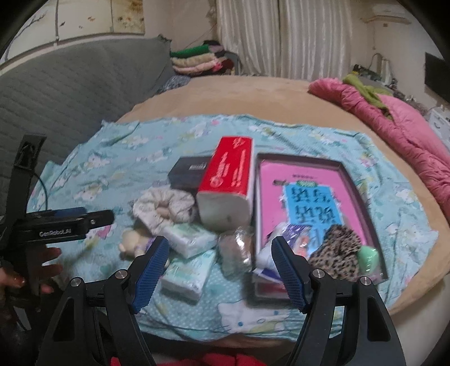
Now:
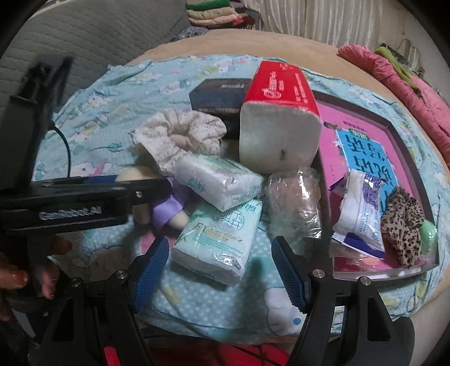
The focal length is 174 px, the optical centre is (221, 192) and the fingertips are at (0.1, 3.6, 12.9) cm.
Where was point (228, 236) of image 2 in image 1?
[191, 272]
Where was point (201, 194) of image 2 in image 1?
[175, 248]
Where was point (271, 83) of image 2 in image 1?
[219, 169]
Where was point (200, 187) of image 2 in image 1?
[174, 245]
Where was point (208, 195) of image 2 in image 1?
[178, 249]
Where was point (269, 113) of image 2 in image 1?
[214, 197]
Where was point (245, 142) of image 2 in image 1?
[203, 214]
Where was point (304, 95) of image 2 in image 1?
[240, 177]
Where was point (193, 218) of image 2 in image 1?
[172, 262]
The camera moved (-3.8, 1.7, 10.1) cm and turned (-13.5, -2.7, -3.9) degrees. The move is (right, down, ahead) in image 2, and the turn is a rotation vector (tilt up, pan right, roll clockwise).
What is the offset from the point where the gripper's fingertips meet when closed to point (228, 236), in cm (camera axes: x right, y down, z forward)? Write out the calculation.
In image 1: (191, 272)
Lens distortion: too large to triangulate
Depth by eye ≈ 12.3 cm
Right of the camera = (x − centre x) × depth ÷ focal length = (228 − 221) × 12.3 ÷ 174 = 0.5 cm
Down from the camera = (y − centre y) × depth ÷ focal length = (236 − 192) × 12.3 ÷ 174 = 3.1 cm
From the fingertips = (right, down, depth) − fingertips = (0.5, 3.1, 12.3) − (0.1, 3.6, 12.9) = (0.4, -0.5, -0.6) cm
Would closing now pinch that exact spot? yes
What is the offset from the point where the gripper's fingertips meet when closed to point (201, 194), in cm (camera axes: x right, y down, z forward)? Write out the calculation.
In image 1: (175, 248)
Lens distortion: too large to triangulate
Depth by eye ≈ 12.7 cm
Right of the camera = (x − centre x) × depth ÷ focal length = (201 − 221) × 12.7 ÷ 174 = -1.5 cm
Down from the camera = (y − centre y) × depth ÷ focal length = (194 − 192) × 12.7 ÷ 174 = 0.1 cm
From the fingertips = (right, down, depth) − fingertips = (-1.5, 0.1, 12.7) − (0.1, 3.6, 12.9) = (-1.6, -3.5, -0.2) cm
Would closing now pinch that exact spot? no
